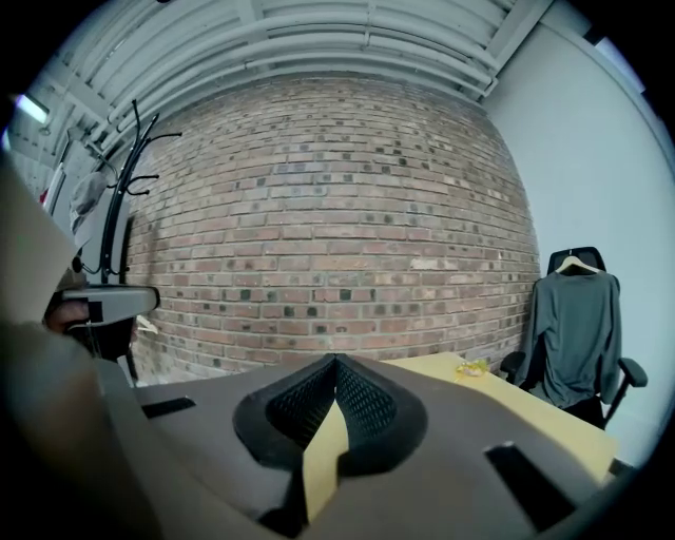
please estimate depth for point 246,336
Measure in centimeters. 54.4 cm.
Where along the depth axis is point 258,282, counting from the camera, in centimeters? 55.8 cm from the camera.
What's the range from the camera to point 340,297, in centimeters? Approximately 56.5 cm.
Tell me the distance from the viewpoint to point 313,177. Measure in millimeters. Roughly 588 mm.
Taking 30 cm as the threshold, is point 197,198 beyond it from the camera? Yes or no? yes
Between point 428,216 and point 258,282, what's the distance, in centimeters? The distance is about 73.0 cm.
